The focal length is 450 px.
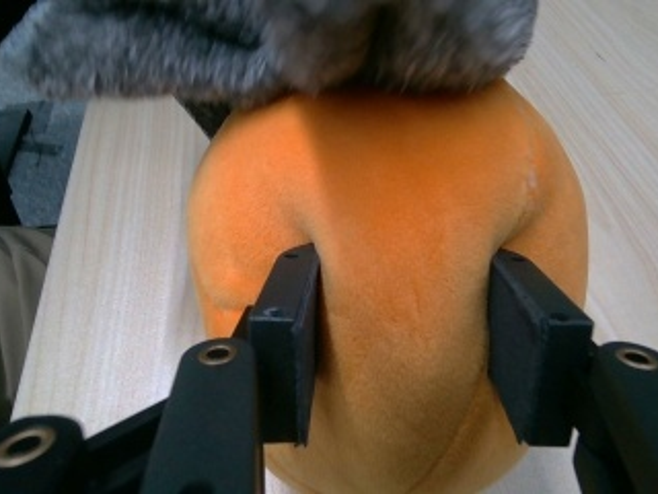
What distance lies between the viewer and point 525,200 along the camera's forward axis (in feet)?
0.30

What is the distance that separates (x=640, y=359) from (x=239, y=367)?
5.9 cm

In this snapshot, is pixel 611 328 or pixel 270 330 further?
pixel 611 328

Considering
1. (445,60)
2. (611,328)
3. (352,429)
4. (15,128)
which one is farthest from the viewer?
(15,128)

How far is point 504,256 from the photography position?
9.0cm

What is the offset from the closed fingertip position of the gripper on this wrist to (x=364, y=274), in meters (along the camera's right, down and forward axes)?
(-0.009, -0.001, -0.028)

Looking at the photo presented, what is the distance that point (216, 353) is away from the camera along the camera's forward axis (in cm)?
7.0

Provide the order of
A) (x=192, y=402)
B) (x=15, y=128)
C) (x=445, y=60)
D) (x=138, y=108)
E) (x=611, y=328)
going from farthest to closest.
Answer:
(x=15, y=128) → (x=138, y=108) → (x=611, y=328) → (x=445, y=60) → (x=192, y=402)

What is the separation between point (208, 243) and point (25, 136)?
1.43 meters

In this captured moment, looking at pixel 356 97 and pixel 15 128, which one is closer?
pixel 356 97

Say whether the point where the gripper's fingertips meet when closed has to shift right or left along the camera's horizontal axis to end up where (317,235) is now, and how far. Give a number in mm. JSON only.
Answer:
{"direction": "left", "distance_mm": 18}

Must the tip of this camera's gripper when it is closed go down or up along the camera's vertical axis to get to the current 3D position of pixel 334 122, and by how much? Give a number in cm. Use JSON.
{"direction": "up", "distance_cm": 3.3}

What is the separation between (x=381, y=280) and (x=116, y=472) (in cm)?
5.0

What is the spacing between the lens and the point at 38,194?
1.12m

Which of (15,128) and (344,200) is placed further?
(15,128)

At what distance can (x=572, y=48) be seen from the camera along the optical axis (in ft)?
1.05

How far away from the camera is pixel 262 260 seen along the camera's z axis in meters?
0.10

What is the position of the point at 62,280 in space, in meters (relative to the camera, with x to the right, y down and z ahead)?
(-0.112, 0.014, 0.194)

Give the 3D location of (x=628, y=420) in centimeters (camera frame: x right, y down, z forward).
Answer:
(3.7, 2.2, 5.3)

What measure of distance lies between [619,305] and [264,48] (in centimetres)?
17.8

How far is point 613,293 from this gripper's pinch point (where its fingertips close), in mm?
138

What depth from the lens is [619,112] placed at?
273mm

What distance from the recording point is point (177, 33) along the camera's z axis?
11.4 centimetres

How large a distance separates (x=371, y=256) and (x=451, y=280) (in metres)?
0.02

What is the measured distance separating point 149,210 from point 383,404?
6.84 inches

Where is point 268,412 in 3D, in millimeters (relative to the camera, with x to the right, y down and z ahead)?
(-10, 27, 73)

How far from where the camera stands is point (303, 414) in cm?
7.4
